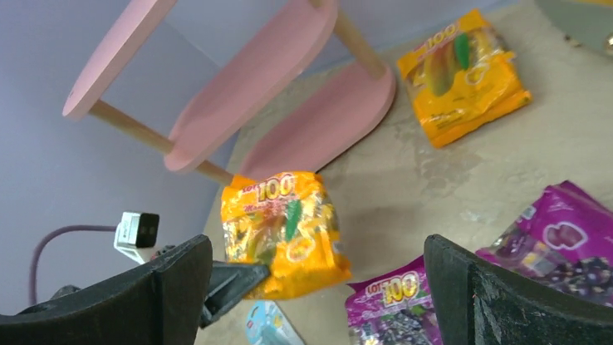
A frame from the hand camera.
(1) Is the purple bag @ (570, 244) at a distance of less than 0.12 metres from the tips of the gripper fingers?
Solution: No.
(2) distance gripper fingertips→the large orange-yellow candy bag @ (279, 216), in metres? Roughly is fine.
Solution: 0.28 metres.
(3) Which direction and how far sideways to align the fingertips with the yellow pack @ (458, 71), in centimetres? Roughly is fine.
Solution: Right by 18 centimetres.
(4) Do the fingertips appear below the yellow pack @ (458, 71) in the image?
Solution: Yes.
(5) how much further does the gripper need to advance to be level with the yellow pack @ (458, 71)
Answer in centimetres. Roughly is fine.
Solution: 35 centimetres.
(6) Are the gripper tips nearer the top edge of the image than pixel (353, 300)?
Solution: Yes.
